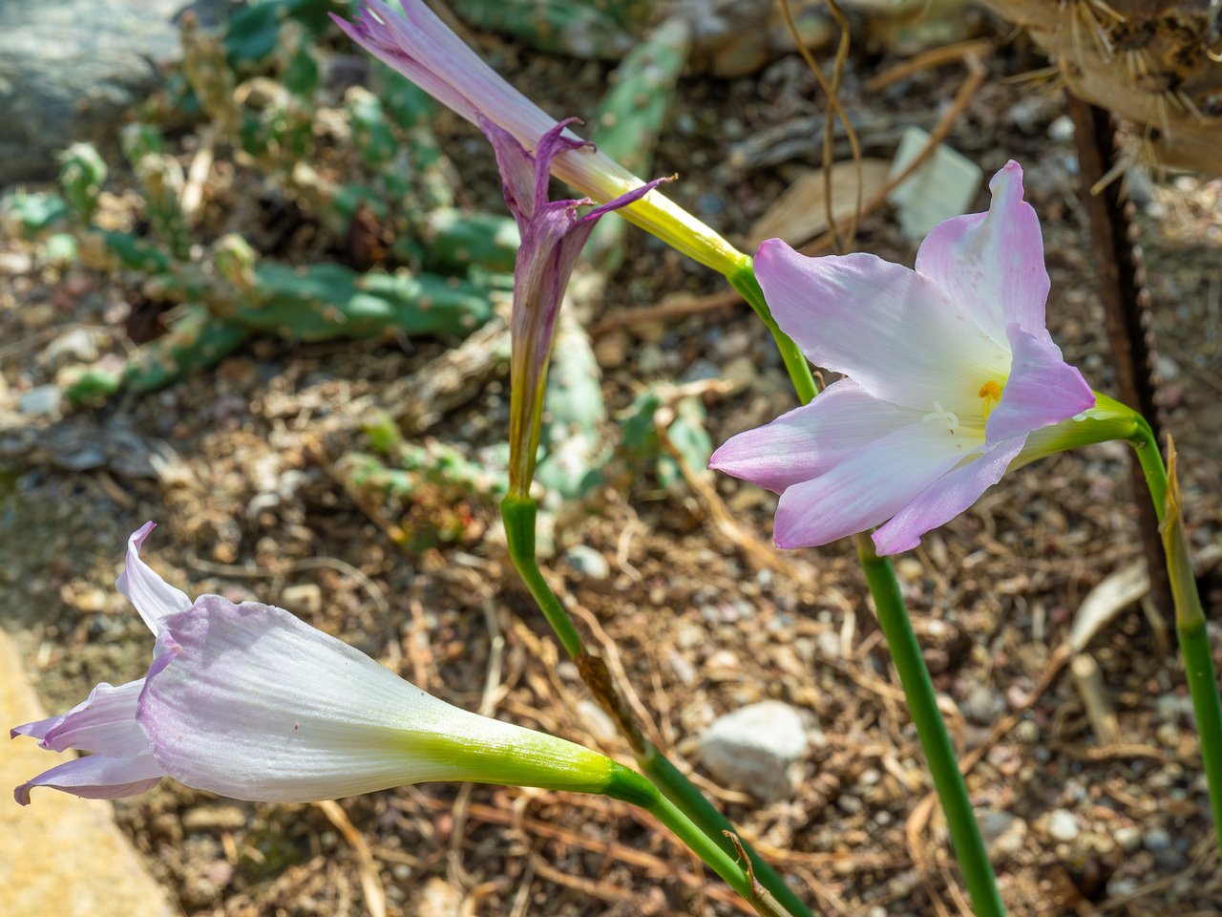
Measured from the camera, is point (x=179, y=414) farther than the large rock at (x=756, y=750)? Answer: yes
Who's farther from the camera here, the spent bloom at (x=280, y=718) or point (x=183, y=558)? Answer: point (x=183, y=558)
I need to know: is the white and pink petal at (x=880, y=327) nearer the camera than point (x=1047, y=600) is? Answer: yes
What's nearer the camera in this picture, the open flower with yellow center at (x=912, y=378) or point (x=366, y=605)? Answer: open flower with yellow center at (x=912, y=378)
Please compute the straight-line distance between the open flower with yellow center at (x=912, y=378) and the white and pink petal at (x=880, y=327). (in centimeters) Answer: 1
